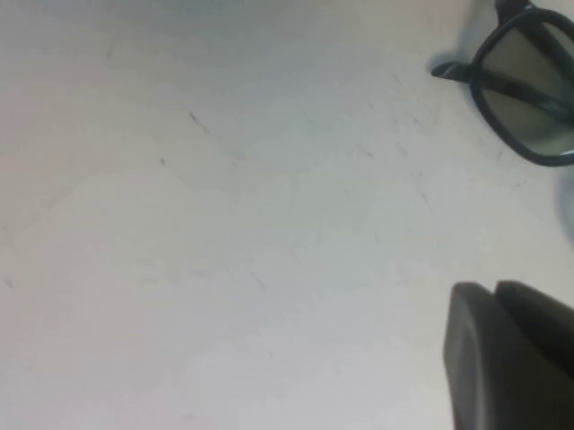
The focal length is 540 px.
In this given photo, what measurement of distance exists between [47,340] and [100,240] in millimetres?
56

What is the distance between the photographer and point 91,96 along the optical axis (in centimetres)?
24.7

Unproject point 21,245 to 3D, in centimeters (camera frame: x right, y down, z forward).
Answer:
(-12.3, 0.9, 25.7)

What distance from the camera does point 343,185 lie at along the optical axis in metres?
0.249

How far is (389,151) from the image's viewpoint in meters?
0.247

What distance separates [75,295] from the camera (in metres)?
0.257

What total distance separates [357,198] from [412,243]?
0.106ft

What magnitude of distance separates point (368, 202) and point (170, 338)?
113mm

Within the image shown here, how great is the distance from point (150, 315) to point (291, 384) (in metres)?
0.074

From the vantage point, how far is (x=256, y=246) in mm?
251

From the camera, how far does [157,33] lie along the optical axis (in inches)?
9.50

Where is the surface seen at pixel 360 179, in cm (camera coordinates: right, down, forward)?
(3.4, -2.2, 24.8)

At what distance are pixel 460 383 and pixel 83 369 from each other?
204 mm

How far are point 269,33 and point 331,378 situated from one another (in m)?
0.160

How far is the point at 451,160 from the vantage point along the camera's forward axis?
24.5 cm

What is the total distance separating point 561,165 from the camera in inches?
9.25

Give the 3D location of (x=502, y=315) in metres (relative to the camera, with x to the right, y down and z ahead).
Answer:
(0.039, 0.016, 0.098)

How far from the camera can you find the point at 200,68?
0.243 m
